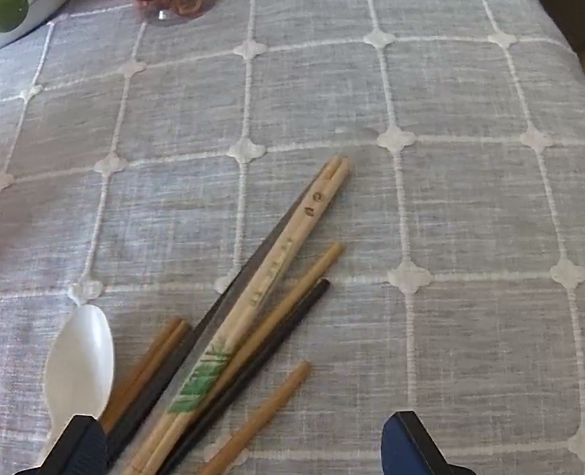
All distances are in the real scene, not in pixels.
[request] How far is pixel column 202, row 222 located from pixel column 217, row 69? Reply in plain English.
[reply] It comes to 9.8 centimetres.
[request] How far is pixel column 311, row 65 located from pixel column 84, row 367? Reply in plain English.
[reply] It comes to 19.2 centimetres.
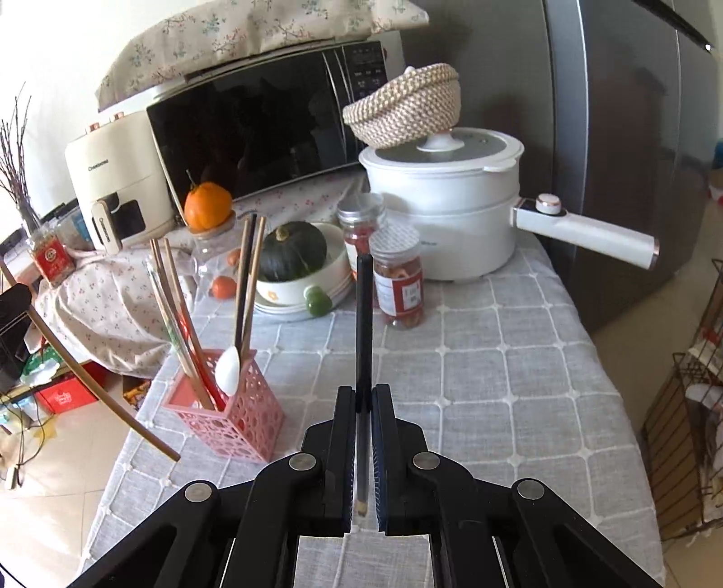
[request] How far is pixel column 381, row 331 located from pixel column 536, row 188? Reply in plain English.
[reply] It comes to 40.1 centimetres.
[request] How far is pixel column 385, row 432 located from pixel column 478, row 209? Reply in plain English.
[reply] It comes to 35.9 centimetres.
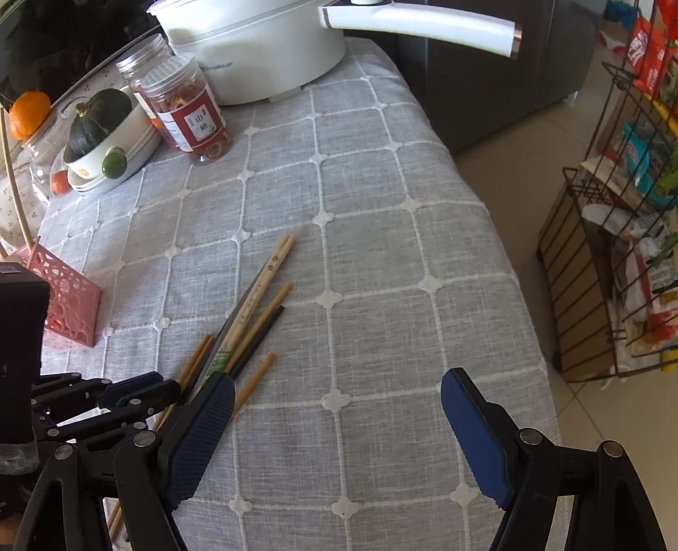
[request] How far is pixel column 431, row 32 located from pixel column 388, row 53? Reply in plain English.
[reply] It comes to 23.1 centimetres.
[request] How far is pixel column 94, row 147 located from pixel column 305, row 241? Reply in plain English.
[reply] It comes to 30.4 centimetres.
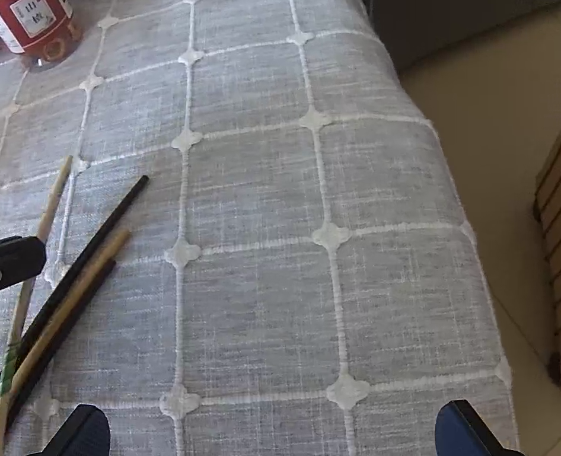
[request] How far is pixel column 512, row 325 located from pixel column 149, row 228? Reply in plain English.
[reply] It comes to 44.6 centimetres.
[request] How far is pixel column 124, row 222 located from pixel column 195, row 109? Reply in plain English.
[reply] It comes to 7.9 centimetres.
